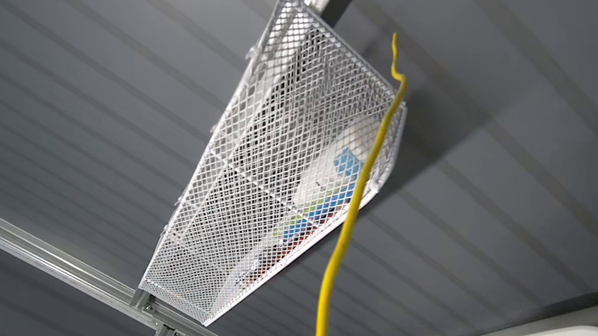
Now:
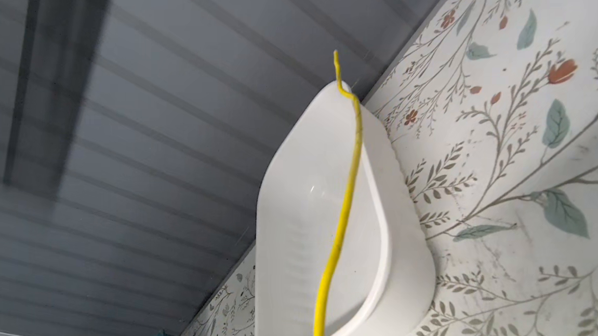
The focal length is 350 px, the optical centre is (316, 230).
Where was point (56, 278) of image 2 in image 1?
[254, 312]
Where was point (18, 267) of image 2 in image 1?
hidden
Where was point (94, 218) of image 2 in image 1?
[304, 293]
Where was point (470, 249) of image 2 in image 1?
out of view
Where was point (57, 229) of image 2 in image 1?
[273, 289]
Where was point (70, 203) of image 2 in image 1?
[292, 280]
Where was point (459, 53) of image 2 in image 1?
out of view
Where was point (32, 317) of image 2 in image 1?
[223, 324]
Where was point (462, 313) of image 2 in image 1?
out of view
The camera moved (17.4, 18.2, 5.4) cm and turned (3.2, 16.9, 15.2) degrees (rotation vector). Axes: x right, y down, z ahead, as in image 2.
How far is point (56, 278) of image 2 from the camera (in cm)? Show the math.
In image 1: (254, 312)
Lens distortion: small
With the camera's turn undone = (254, 312) rotated by (-3.2, -16.9, -15.2) degrees = (168, 371)
Shift in x = 168 - 56 = 112 px
Pixels from centre = 168 - 316 = -148 px
Depth = (focal length · move right - pixels from centre · move ahead) / shift = (350 · 17.4 - (-148) · 5.4) / 112 = (6090 - (-799.2)) / 112 = 6889.2 / 112 = 61.5 cm
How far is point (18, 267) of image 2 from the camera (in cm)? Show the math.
In image 1: hidden, so can't triangulate
Depth ≈ 59.4 cm
